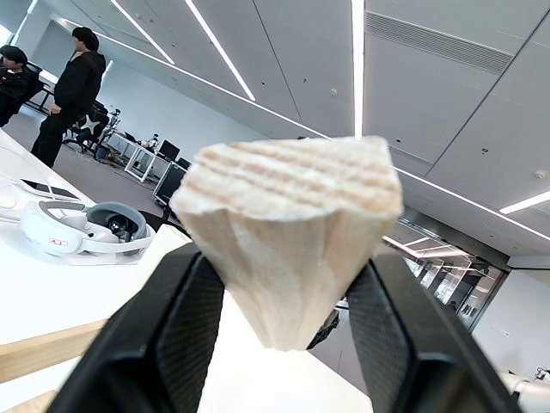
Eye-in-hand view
Question: how far away is pixel (337, 280) from the camera in this shot
Answer: 7.5 cm

Question: how far away is pixel (6, 270) from the camera in this shot
Answer: 42.1 cm

Question: how far away is pixel (382, 162) from the camera in this shot
Answer: 6.3 cm

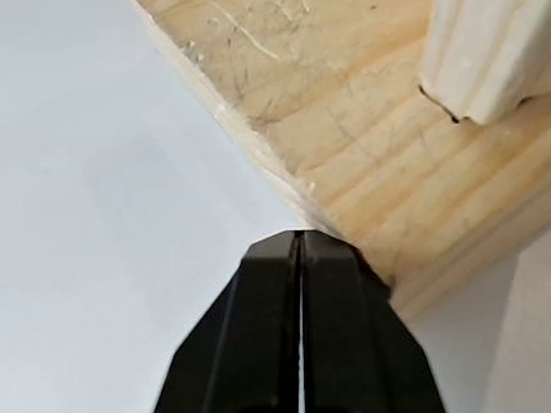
Question: how far away is pixel (341, 124) from the camera in this shot
Answer: 9.7 cm

Question: how far away is pixel (202, 319) from the camera in this shot
Answer: 6.7 cm

Question: how far away is pixel (59, 326) from the camera in this shot
Answer: 12.4 cm

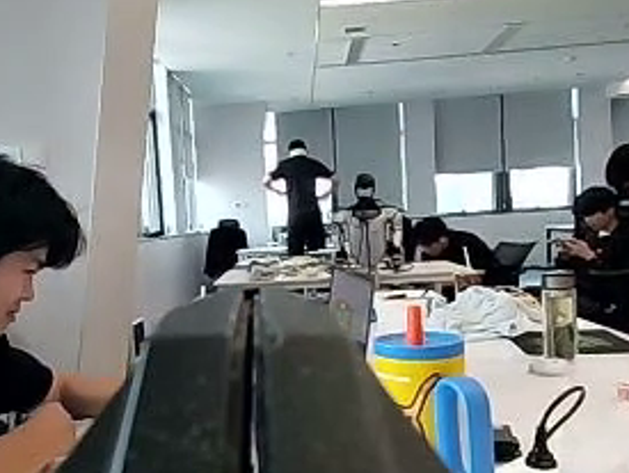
Question: how far away is pixel (218, 295) from the camera in this shot
Answer: 8.9 cm

Question: how far away is pixel (422, 462) from the camera in this shot
Answer: 6.5 cm

Question: how far away is pixel (136, 414) from the camera in this shot
Answer: 6.6 cm

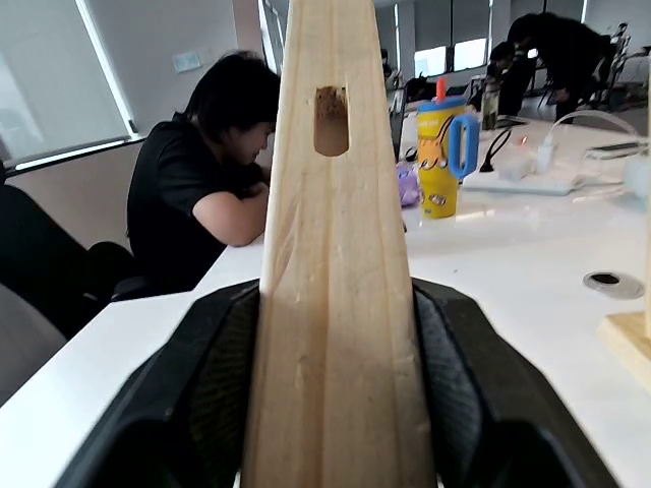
Question: how far away is pixel (307, 320) from the camera in this shot
Answer: 7.2 cm

Question: how far away is pixel (398, 253) from the camera in this shot
Answer: 8.1 cm

Question: how far away is pixel (185, 195) from the camera in this shot
Answer: 70.3 cm

